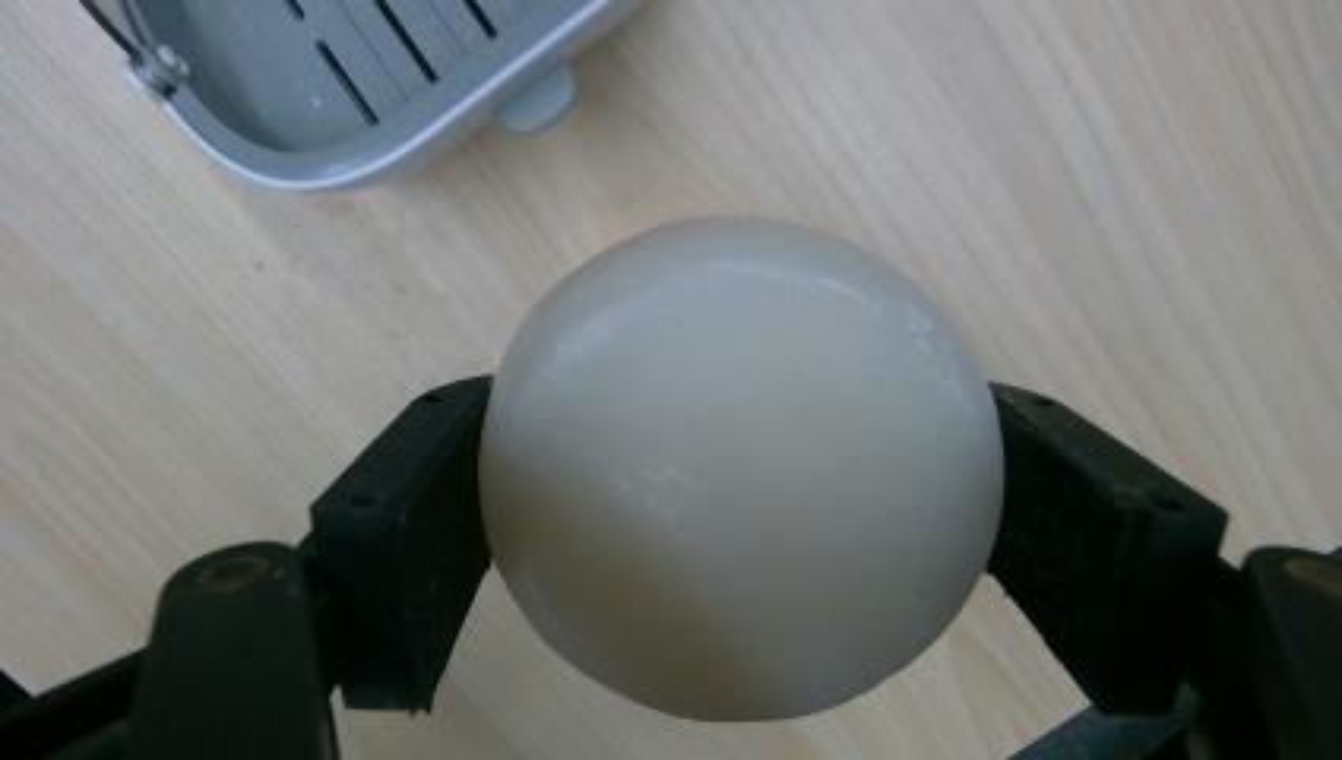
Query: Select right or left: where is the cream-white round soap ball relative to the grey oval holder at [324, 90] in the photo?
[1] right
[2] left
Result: [1]
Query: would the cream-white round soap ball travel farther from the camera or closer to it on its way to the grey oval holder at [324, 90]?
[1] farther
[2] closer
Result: [1]
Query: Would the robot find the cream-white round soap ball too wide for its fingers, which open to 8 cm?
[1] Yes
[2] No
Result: [2]
